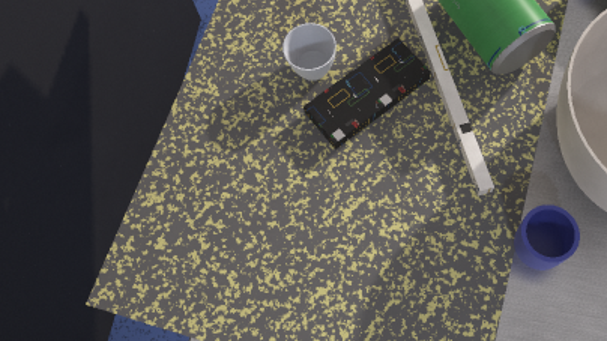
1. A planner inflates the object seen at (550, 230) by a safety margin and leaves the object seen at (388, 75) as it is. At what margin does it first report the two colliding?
approx. 0.165 m
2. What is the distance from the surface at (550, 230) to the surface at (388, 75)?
approx. 0.211 m
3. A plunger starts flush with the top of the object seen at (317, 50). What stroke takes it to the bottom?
approx. 0.039 m
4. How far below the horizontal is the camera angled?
approx. 71°
